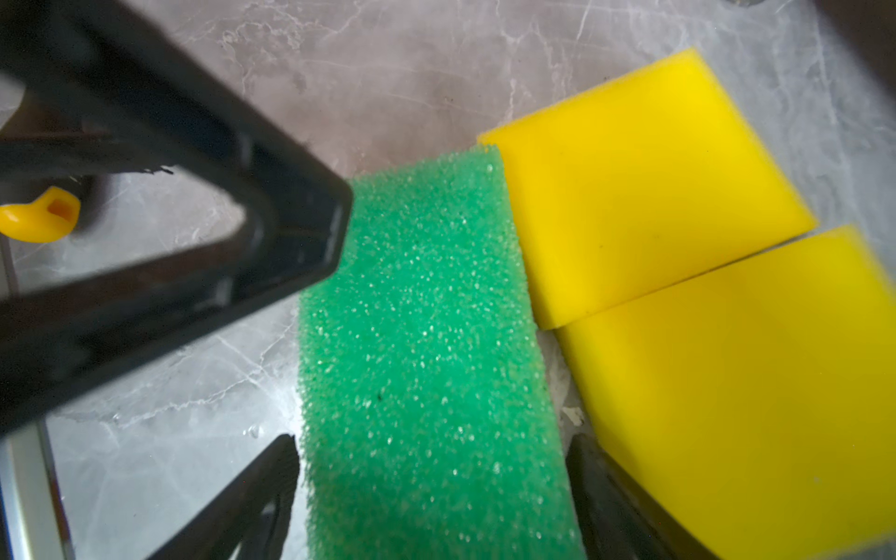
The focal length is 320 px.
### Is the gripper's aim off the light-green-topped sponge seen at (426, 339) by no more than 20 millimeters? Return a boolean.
false

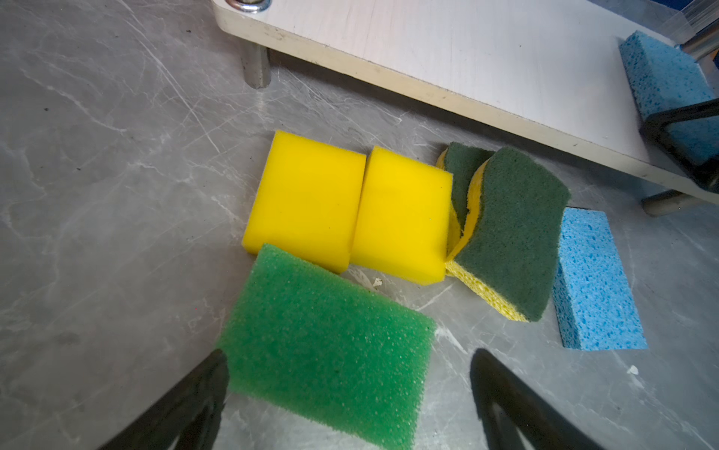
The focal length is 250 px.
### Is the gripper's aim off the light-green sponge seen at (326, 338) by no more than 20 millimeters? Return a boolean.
false

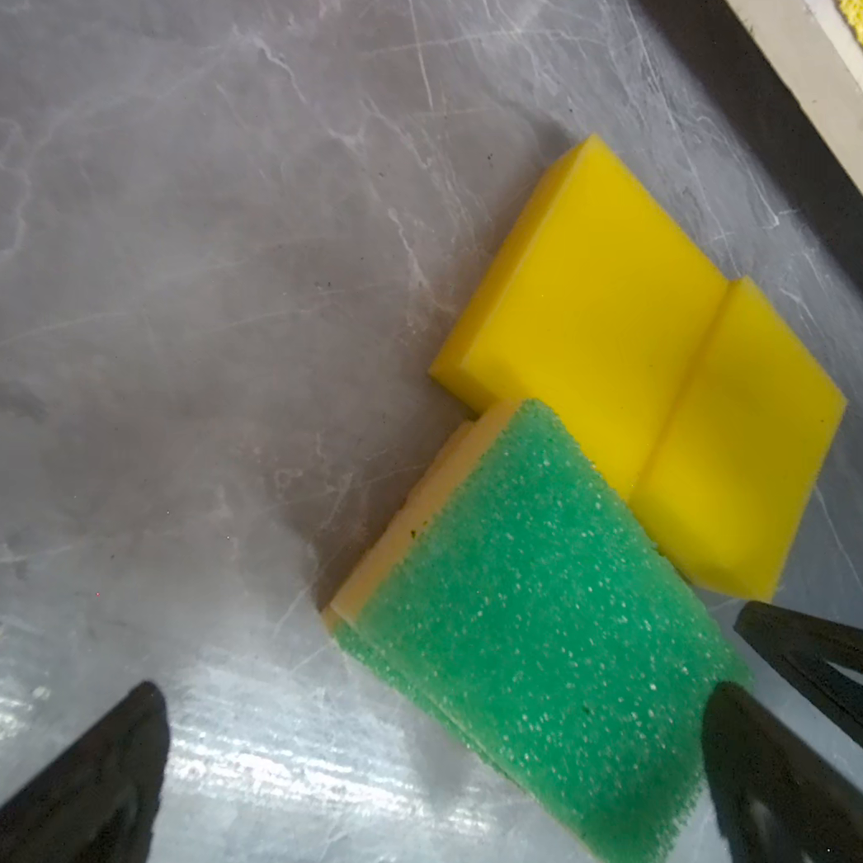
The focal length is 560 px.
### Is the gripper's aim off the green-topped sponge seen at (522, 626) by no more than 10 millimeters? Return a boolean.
false

